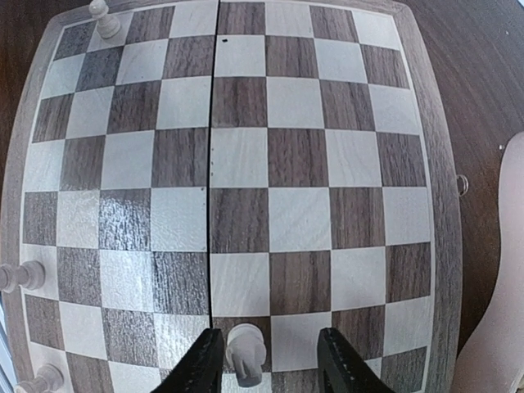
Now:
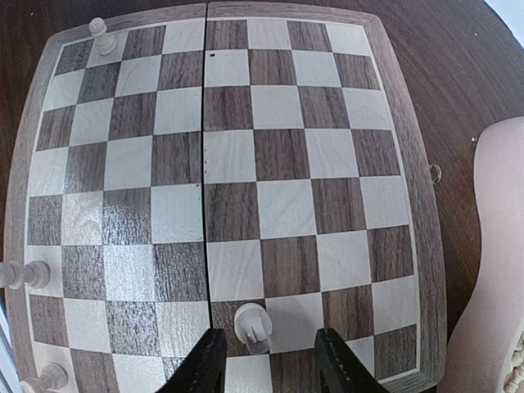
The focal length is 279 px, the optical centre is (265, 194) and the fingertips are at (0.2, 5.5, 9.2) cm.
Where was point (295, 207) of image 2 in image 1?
[310, 218]
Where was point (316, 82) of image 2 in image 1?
[340, 76]
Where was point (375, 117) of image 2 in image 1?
[403, 119]
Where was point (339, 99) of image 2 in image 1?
[364, 97]
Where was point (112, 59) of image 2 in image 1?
[115, 43]
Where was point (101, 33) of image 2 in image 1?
[102, 14]
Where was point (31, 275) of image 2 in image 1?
[25, 277]
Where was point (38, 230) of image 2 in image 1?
[33, 228]
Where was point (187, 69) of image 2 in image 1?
[195, 55]
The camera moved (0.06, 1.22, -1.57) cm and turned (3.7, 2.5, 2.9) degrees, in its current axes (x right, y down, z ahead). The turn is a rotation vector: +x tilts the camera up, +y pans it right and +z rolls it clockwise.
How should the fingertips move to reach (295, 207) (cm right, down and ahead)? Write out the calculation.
Match in image 1: (310, 218)
Lens distortion: small
With the camera's turn undone = (310, 218) rotated by (-3.7, -2.5, -2.9) degrees = (299, 234)
Shift in y = 234 − 207 = 27 px
Pixels from centre = 234 − 194 = 40 px
Depth = (focal length × move down − pixels from centre × move ahead) / shift = (279 × 1.22 − 40 × (-1.57)) / 27 = (340.38 − (-62.8)) / 27 = 403.18 / 27 = 14.9 cm
Right of the camera = (x − centre x) × depth / focal length = (295 − 265) × 14.9 / 279 = 1.6 cm
Down from the camera = (y − centre y) × depth / focal length = (207 − 194) × 14.9 / 279 = 0.7 cm
Offset = (right, down, depth) − fingertips = (1.6, 0.7, 14.9) − (0.2, 5.5, 9.2) = (1.4, -4.8, 5.7) cm
Is that point where the fingertips would close? no
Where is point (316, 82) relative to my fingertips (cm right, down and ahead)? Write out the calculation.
Match in image 1: (340, 76)
Lens distortion: too large to triangulate
Estimated depth ≈ 16.7 cm
Right of the camera ≈ 3.2 cm
Down from the camera ≈ -7.2 cm
Offset = (right, down, depth) − fingertips = (3.2, -7.2, 16.7) − (0.2, 5.5, 9.2) = (3.0, -12.7, 7.5) cm
Is that point where the fingertips would close? no
